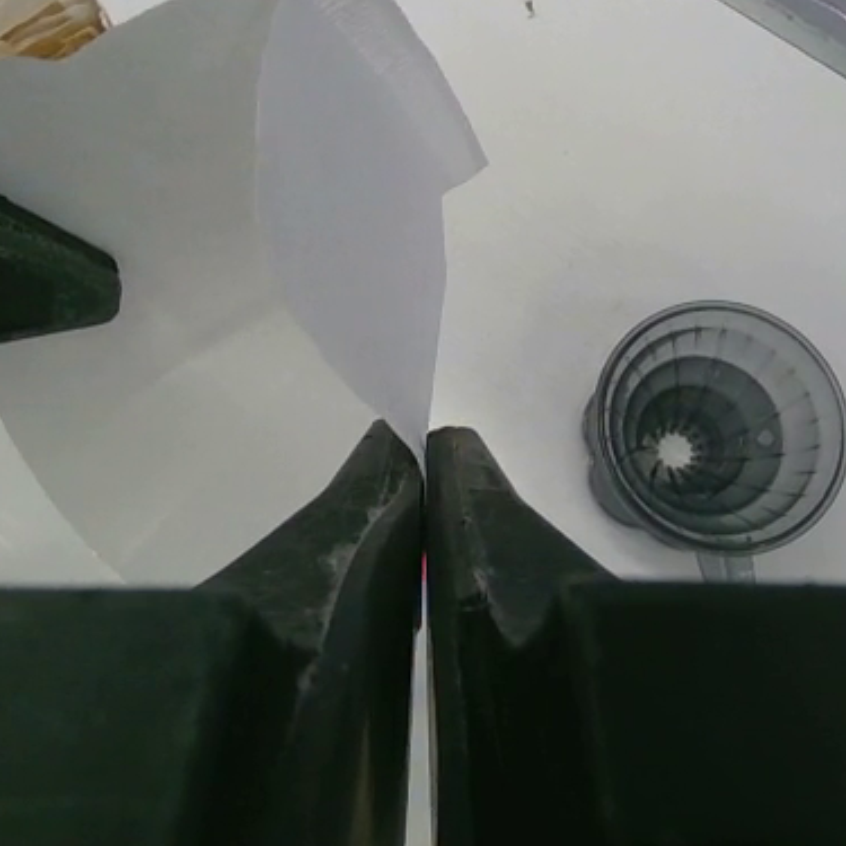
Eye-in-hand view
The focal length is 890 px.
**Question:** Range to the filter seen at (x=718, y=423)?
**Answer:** 0.42 m.

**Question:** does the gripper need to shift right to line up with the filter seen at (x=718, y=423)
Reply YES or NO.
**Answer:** YES.

